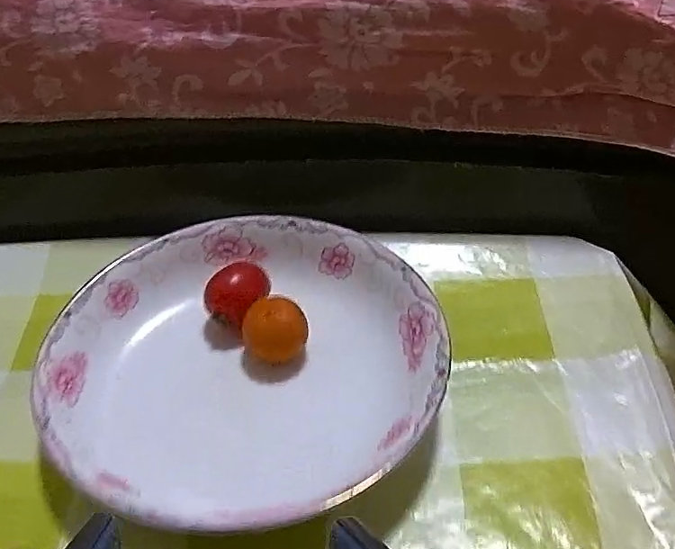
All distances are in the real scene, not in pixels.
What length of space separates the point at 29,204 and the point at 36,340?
10.0 centimetres

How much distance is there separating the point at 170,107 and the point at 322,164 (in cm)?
9.0

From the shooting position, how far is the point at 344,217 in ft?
1.26

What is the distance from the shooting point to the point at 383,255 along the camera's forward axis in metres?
0.33

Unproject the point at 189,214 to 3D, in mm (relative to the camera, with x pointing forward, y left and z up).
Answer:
(384, 86, 36)

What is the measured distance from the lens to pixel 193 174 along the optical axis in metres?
0.37

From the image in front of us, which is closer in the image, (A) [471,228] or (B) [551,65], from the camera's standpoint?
(B) [551,65]

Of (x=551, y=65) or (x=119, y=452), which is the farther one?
(x=551, y=65)

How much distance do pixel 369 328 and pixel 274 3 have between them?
17.7cm

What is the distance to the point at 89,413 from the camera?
279mm

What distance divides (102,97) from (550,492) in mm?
309

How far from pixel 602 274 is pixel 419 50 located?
0.16 metres

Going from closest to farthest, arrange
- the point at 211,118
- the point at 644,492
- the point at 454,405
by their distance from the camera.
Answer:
the point at 644,492 → the point at 454,405 → the point at 211,118

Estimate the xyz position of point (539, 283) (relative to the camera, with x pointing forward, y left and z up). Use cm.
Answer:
(35.2, -11.0, -0.2)

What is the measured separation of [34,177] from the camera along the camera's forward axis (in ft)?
1.22

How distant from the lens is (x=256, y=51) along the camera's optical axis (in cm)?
34.1

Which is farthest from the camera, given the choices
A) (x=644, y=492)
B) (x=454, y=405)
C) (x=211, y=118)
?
(x=211, y=118)

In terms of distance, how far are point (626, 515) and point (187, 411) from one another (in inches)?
7.82

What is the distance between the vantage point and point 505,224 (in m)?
0.38

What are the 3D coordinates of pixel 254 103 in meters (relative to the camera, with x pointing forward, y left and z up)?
(0.358, 0.044, 0.095)

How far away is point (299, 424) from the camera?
0.931ft

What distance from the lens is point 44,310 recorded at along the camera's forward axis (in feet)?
1.15

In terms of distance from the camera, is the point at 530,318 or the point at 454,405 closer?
the point at 454,405
